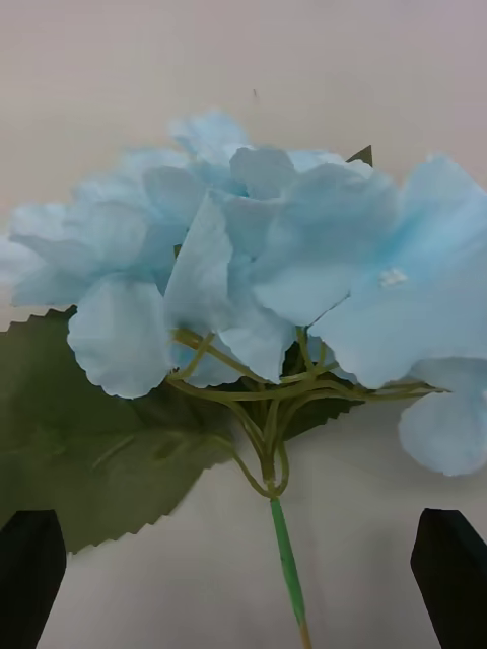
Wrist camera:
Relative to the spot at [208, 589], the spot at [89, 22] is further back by 0.024 meters.
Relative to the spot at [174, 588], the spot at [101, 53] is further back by 0.023 meters.
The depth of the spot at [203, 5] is 0.181 meters.
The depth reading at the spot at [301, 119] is 0.178 meters.
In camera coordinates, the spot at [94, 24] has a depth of 0.176 meters.
